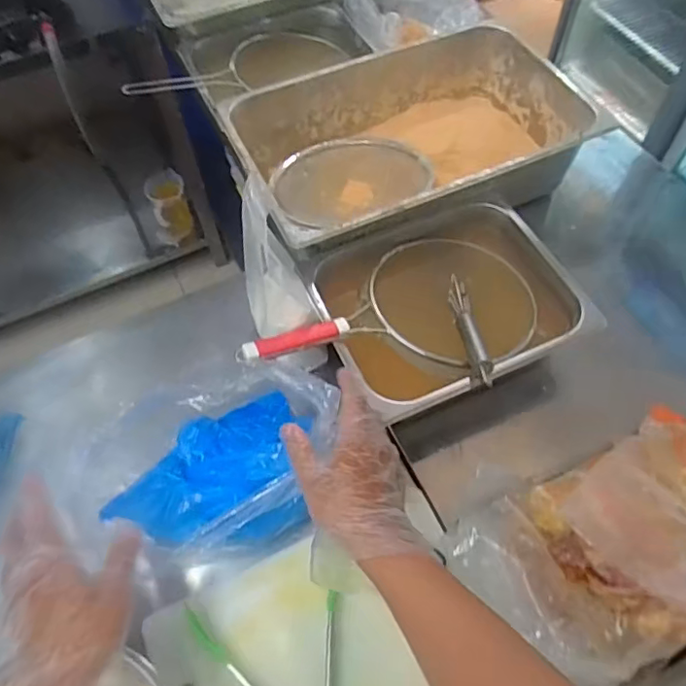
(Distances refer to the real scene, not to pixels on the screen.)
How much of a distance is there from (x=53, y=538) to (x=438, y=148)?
31.87 inches

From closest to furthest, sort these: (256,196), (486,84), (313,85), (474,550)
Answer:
(474,550) < (256,196) < (313,85) < (486,84)

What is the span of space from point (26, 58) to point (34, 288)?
3.587ft

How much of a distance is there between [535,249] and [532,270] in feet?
0.102

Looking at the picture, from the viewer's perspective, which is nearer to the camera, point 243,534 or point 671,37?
point 243,534

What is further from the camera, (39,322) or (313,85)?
(39,322)

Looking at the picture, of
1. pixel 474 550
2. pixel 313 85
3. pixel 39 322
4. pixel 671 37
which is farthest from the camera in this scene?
pixel 39 322

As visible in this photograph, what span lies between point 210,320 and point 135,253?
1.337 meters

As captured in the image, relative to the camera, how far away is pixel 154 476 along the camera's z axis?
677 millimetres

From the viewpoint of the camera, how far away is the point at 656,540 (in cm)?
54.2

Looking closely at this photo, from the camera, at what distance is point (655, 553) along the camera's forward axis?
0.534 m

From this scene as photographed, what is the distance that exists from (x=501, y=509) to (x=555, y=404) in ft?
0.816

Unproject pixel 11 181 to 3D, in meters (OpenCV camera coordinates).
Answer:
(-1.201, -0.586, 2.068)

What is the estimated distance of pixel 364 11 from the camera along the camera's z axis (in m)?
1.060

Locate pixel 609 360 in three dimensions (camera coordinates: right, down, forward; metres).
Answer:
(0.778, 0.050, 1.667)

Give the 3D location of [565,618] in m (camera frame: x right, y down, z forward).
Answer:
(0.208, 0.258, 0.535)

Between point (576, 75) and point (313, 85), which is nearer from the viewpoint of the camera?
point (313, 85)

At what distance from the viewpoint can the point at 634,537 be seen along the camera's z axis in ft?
1.793

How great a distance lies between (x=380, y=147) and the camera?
0.935 meters

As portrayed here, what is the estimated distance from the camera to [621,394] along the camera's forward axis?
162.9cm

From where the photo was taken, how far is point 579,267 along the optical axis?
172.0 centimetres

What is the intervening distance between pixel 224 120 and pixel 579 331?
0.588 meters

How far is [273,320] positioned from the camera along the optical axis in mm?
688
